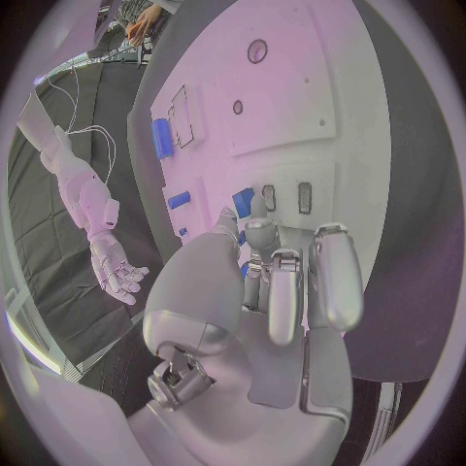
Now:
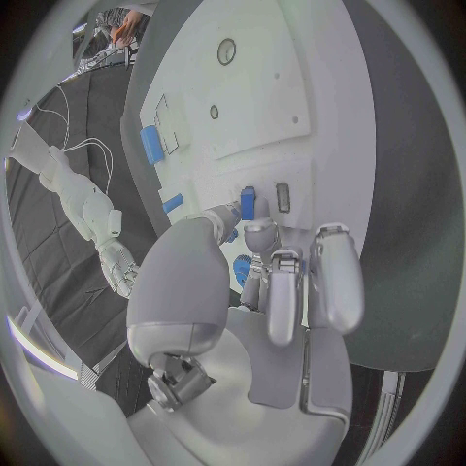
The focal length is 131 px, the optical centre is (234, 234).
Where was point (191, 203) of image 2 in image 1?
[199, 202]
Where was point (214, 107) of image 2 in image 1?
[238, 102]
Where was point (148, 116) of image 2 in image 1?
[160, 108]
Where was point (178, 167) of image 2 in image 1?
[187, 163]
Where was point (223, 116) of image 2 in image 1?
[248, 111]
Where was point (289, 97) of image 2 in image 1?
[318, 101]
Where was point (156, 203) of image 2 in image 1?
[158, 201]
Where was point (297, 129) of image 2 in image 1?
[323, 131]
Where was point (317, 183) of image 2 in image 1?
[338, 187]
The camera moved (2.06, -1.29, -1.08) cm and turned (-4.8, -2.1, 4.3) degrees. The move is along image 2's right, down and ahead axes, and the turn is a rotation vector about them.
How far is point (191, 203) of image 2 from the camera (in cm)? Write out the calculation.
Same point in image 1: (199, 202)
Lens distortion: too large to triangulate
Depth ~ 21.8 cm
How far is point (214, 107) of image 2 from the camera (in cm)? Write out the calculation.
Same point in image 1: (238, 102)
Lens distortion: too large to triangulate
Depth ~ 11.1 cm
